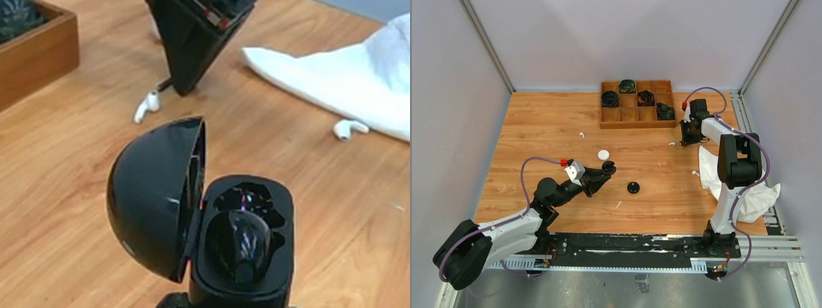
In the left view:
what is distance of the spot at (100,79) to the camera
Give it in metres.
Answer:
Around 0.557 m
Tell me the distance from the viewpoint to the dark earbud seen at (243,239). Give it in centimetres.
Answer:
Around 11.6 cm
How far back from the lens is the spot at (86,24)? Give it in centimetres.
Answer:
Around 64.1 cm
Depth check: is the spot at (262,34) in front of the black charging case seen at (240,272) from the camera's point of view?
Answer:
No
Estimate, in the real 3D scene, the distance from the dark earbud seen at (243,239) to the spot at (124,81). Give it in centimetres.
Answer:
Around 45.5 cm
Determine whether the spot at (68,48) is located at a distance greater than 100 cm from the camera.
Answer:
No
